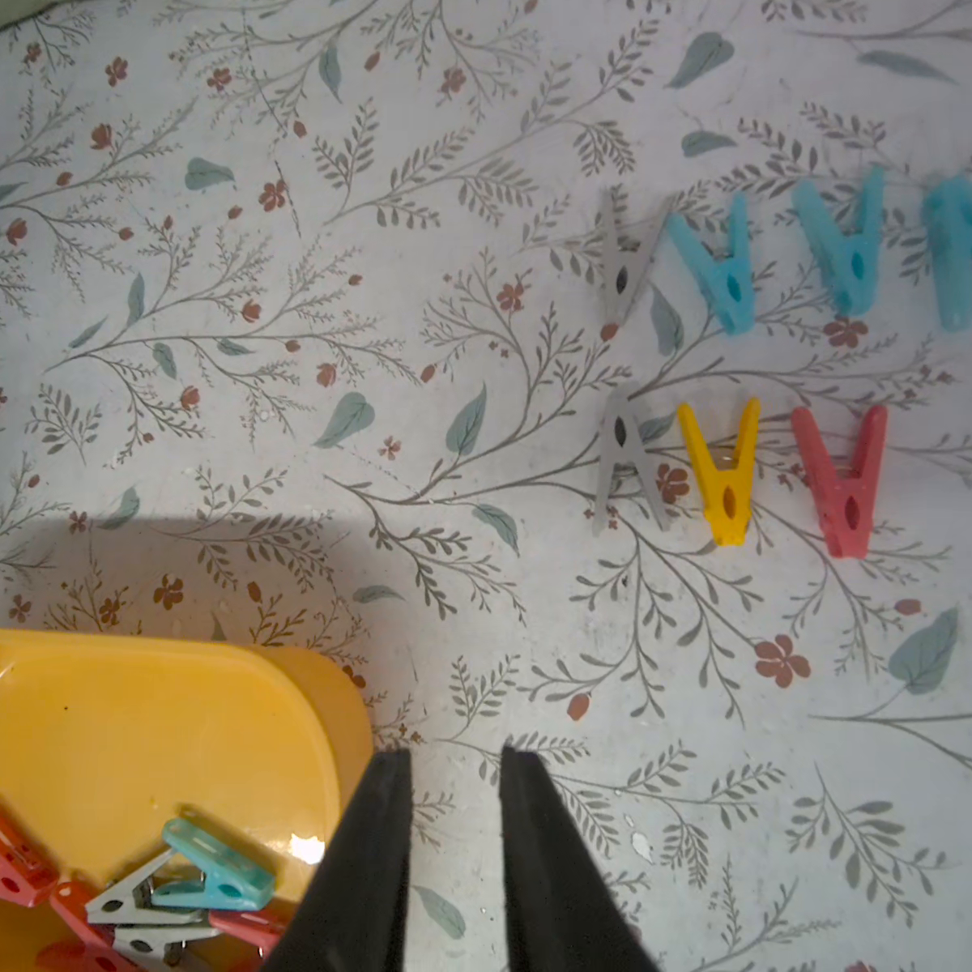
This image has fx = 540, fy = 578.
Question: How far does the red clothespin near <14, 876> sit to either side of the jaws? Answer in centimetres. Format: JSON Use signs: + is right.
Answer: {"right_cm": -20.9}

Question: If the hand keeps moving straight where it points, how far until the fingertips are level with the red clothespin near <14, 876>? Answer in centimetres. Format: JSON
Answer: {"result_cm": 8.7}

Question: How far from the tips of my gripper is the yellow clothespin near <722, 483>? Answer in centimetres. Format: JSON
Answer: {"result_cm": 16.6}

